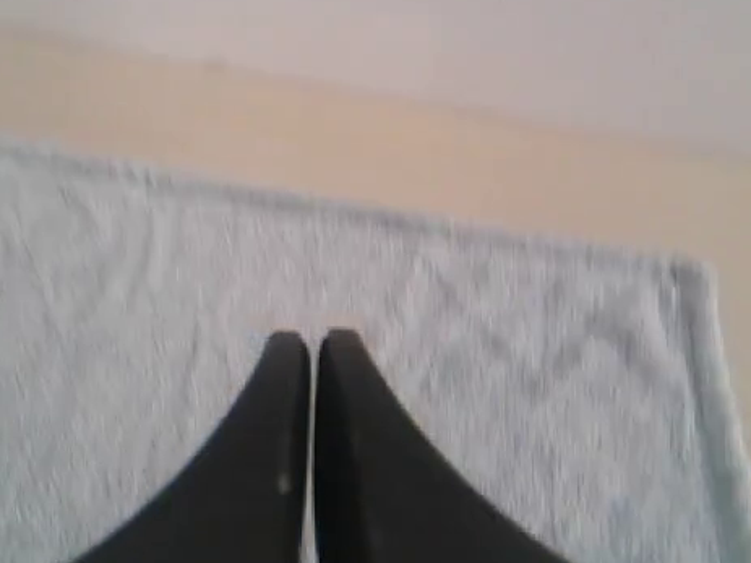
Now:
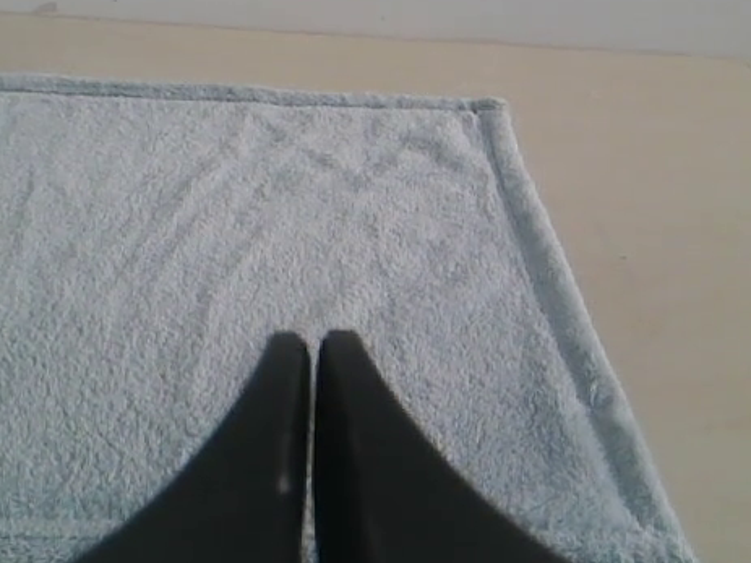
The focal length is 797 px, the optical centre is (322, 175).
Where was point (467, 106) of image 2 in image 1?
[667, 272]
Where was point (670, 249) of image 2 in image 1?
out of view
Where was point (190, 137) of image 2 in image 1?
[357, 289]
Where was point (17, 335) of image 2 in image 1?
out of view
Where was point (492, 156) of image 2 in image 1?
[691, 363]
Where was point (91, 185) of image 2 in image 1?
[254, 355]
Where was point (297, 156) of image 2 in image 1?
[469, 333]
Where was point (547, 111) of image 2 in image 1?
out of view
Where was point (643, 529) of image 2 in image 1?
out of view
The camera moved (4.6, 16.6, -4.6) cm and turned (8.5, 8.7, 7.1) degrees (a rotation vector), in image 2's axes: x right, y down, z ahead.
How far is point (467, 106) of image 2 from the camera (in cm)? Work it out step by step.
Same point in image 1: (667, 272)
Lens distortion: small
Without the rotation = (667, 272) rotated by (-8.5, -8.7, -7.1) degrees = (554, 351)
Parallax in y = 351 - 106 = 245 px
Pixels from centre = 351 - 175 = 176 px
Depth = (focal length * move down - pixels from centre * move ahead) / parallax = (797 * 16.6 - 176 * (-4.6)) / 245 = (13230.2 - (-809.6)) / 245 = 14039.8 / 245 = 57.3 cm
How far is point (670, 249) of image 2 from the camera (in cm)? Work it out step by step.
Same point in image 1: out of view, so can't triangulate
Estimated depth ≈ 44.9 cm
